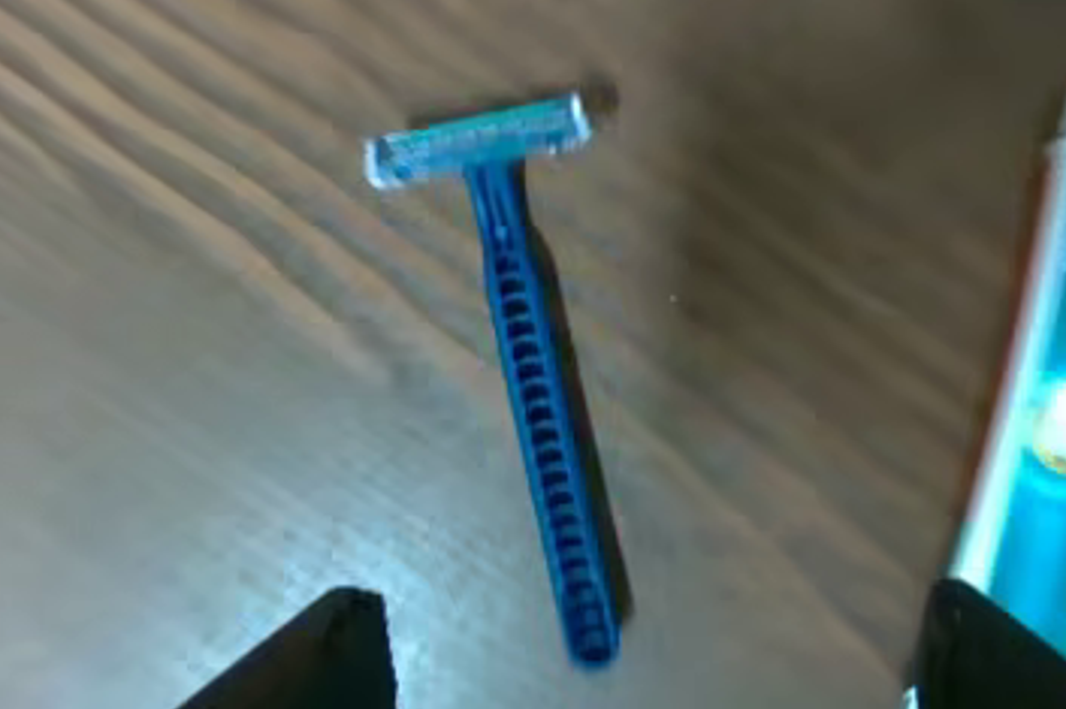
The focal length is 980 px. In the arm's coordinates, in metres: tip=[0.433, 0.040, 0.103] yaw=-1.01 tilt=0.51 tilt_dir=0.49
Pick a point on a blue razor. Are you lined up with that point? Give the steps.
Blue razor: pixel (478, 146)
Spot straight below the gripper: (604, 474)
Offset right in the image ~ -0.026 m
Offset up in the image ~ 0.067 m
Image right, in the arm's axes = (cos(yaw), sin(yaw)) = (cos(-1.01), sin(-1.01)) = (0.532, -0.847)
Image up, in the arm's axes = (-sin(yaw), cos(yaw)) = (0.847, 0.532)
Move = offset right * image right + offset up * image up = -0.026 * (0.532, -0.847) + 0.067 * (0.847, 0.532) = (0.043, 0.058) m
Goal = tip + move = (0.433, 0.040) + (0.043, 0.058) = (0.476, 0.098) m
Length of the move = sqrt(0.043**2 + 0.058**2) = 0.072 m
Lined up (within 0.02 m)? 0.072 >= 0.02, so no
